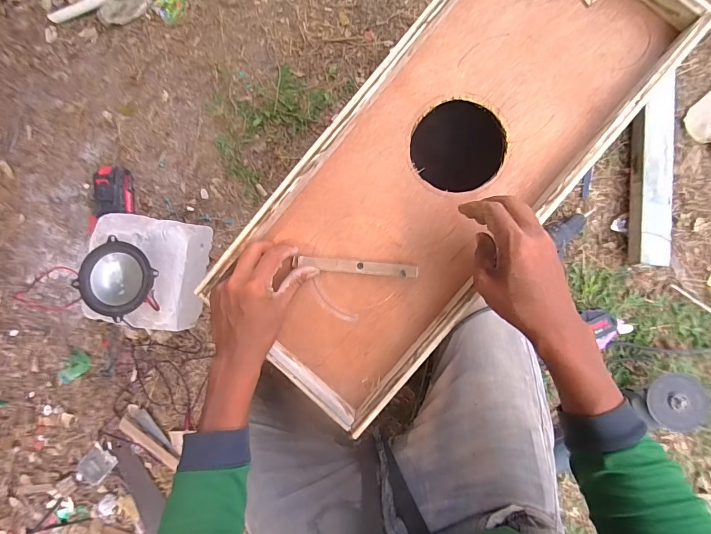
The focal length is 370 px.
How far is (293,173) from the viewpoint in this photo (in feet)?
1.46

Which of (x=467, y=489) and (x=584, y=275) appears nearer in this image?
(x=467, y=489)

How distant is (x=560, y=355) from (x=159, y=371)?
0.78 metres

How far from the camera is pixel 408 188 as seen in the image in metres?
0.46

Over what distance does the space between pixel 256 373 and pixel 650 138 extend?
78.0 centimetres

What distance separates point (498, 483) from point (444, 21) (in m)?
0.58

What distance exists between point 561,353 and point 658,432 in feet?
1.83

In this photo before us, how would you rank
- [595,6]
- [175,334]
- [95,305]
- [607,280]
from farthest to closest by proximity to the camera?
[175,334], [607,280], [95,305], [595,6]

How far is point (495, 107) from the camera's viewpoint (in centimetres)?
45.4

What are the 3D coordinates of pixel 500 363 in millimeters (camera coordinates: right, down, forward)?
(209, 139, 531)

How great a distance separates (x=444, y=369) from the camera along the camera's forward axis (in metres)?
0.58

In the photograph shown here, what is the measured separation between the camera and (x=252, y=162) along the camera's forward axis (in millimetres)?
768

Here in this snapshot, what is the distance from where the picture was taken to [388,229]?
18.38 inches

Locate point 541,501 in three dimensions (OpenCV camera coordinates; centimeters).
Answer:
(22.9, 28.9, 45.3)

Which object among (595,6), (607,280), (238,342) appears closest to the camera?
(238,342)

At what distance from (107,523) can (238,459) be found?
0.72 metres

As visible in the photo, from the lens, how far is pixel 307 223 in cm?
47.5

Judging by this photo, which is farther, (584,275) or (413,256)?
(584,275)

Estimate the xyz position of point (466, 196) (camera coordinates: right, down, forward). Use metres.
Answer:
(0.139, -0.088, 0.462)

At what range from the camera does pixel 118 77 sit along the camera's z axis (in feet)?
2.68

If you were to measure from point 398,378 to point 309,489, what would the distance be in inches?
9.71

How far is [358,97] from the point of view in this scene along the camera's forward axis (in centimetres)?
44.3

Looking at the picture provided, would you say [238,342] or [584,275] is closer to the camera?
[238,342]
